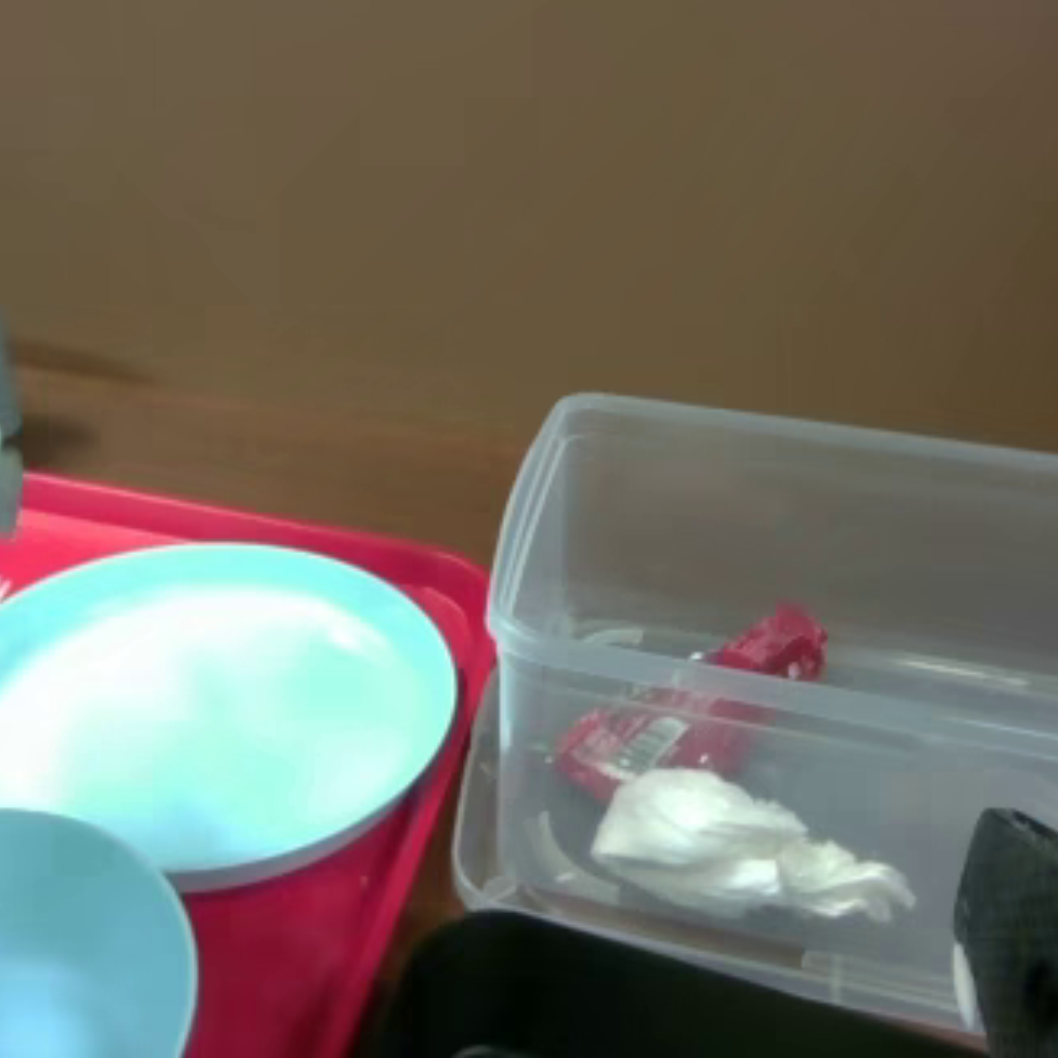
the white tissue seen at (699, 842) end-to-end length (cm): 7.1
